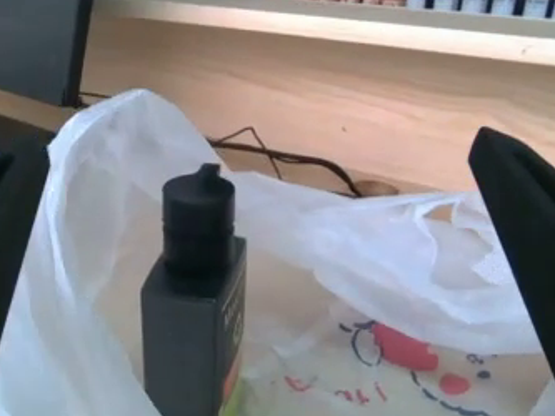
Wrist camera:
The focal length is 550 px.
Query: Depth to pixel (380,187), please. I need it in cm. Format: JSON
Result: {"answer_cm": 54.2}
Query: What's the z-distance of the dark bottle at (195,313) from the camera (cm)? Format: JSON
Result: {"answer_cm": 21.2}
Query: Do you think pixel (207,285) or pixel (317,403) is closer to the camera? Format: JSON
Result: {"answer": "pixel (207,285)"}
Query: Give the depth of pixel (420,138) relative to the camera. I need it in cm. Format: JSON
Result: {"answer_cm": 52.4}
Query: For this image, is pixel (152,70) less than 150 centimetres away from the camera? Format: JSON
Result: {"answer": true}
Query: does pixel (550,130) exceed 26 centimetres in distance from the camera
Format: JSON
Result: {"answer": true}
